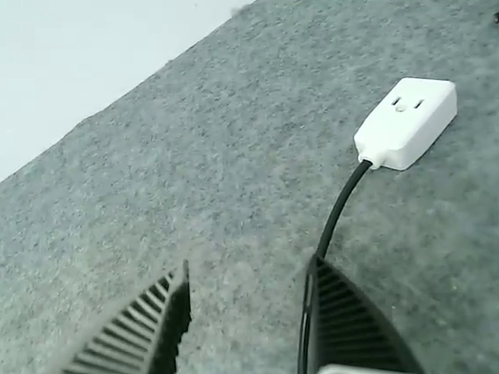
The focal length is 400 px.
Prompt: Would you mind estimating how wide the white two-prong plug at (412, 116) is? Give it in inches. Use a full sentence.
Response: The white two-prong plug at (412, 116) is roughly 1.3 in across.

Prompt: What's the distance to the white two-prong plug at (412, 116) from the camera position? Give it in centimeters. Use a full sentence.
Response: Measured from the camera, the white two-prong plug at (412, 116) is 19.3 cm away.

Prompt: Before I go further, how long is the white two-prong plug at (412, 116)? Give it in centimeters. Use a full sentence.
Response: Tip to tip, the white two-prong plug at (412, 116) measures about 5.2 cm.

